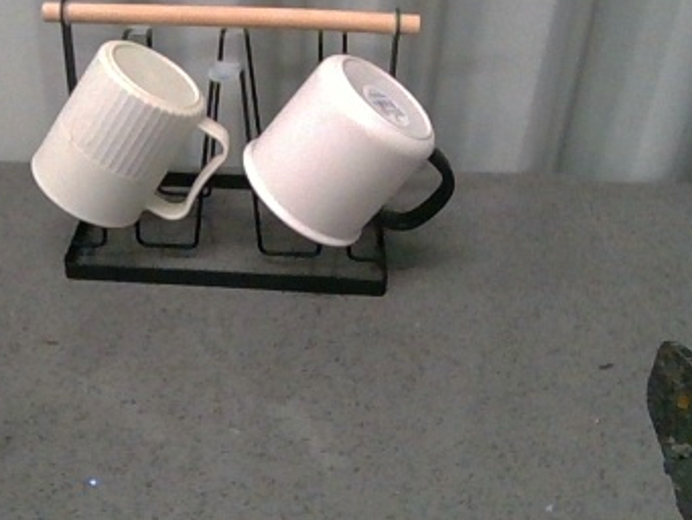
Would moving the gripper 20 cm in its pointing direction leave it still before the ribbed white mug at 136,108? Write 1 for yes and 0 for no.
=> 1
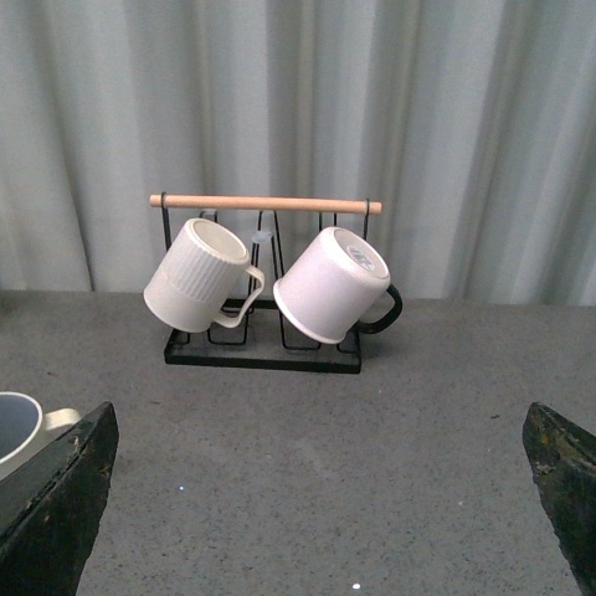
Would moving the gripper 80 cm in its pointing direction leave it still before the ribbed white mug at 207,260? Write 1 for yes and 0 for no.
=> 0
